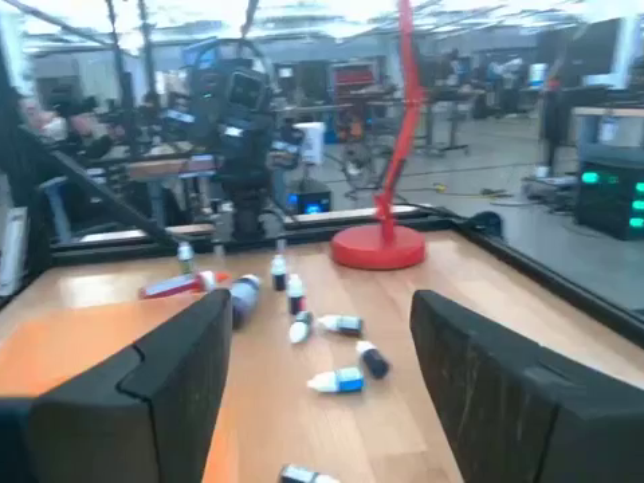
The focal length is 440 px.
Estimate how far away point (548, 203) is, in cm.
383.8
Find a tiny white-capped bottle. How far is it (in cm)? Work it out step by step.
Pixel: (344, 380)
Endpoints: (307, 384), (362, 378)
Size in pixels = √((362 − 307)² + (384 − 378)²) = 55 px
Physical size ≈ 4.8 cm
Distance from the camera = focal length × physical size / size in pixels = 440 × 4.8 / 55 = 38.4 cm
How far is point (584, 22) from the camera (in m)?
4.13
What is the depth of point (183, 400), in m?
0.07
